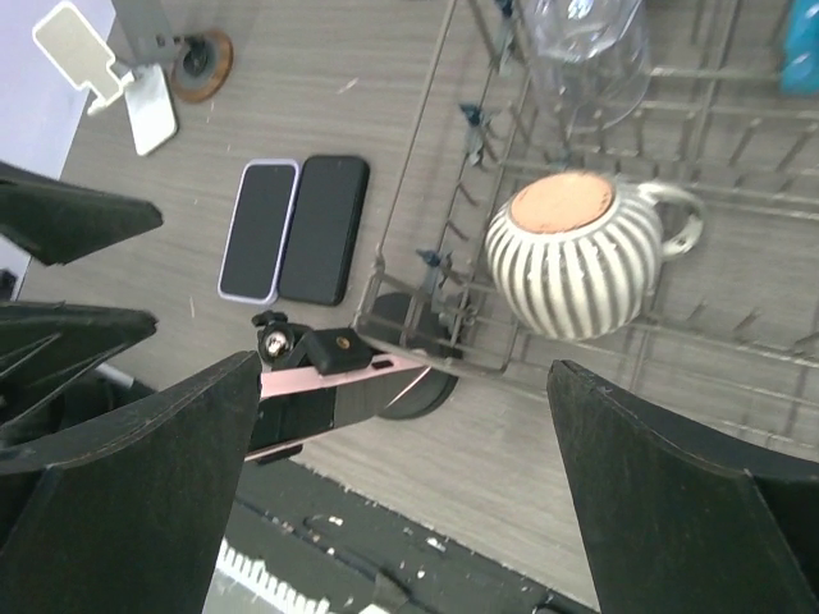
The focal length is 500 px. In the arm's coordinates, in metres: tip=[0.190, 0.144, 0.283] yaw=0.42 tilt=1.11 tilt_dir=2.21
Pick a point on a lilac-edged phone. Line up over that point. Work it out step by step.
Lilac-edged phone: at (260, 230)
Spot straight below the gripper: (545, 389)
Gap right in the image ≈ -0.276 m
Gap up in the image ≈ 0.161 m
Image right, in the arm's axes = (cos(yaw), sin(yaw)) = (cos(0.42), sin(0.42)) = (0.913, 0.408)
Image up, in the arm's axes = (-sin(yaw), cos(yaw)) = (-0.408, 0.913)
Move = gap right · image right + gap up · image up = -0.276 · (0.913, 0.408) + 0.161 · (-0.408, 0.913) = (-0.318, 0.034) m
Target = tip + move = (0.190, 0.144) + (-0.318, 0.034) = (-0.128, 0.178) m
Length of the move = √((-0.318)² + 0.034²) = 0.320 m
Lined up to begin with (within 0.02 m)? 0.320 ≥ 0.02, so no
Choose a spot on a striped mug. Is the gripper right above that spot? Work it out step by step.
Striped mug: at (576, 262)
Spot straight below the gripper: (545, 389)
Gap right in the image ≈ 0.041 m
Gap up in the image ≈ 0.062 m
Image right, in the arm's axes = (cos(yaw), sin(yaw)) = (cos(0.42), sin(0.42)) = (0.913, 0.408)
Image up, in the arm's axes = (-sin(yaw), cos(yaw)) = (-0.408, 0.913)
Move = gap right · image right + gap up · image up = 0.041 · (0.913, 0.408) + 0.062 · (-0.408, 0.913) = (0.012, 0.073) m
Target = tip + move = (0.190, 0.144) + (0.012, 0.073) = (0.202, 0.217) m
Length of the move = √(0.012² + 0.073²) = 0.074 m
Lined up (within 0.02 m)? 0.074 ≥ 0.02, so no
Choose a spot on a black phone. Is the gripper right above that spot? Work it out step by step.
Black phone: at (324, 228)
Spot straight below the gripper: (545, 389)
Gap right in the image ≈ -0.200 m
Gap up in the image ≈ 0.154 m
Image right, in the arm's axes = (cos(yaw), sin(yaw)) = (cos(0.42), sin(0.42)) = (0.913, 0.408)
Image up, in the arm's axes = (-sin(yaw), cos(yaw)) = (-0.408, 0.913)
Move = gap right · image right + gap up · image up = -0.200 · (0.913, 0.408) + 0.154 · (-0.408, 0.913) = (-0.245, 0.059) m
Target = tip + move = (0.190, 0.144) + (-0.245, 0.059) = (-0.055, 0.203) m
Length of the move = √((-0.245)² + 0.059²) = 0.252 m
Lined up (within 0.02 m)? 0.252 ≥ 0.02, so no
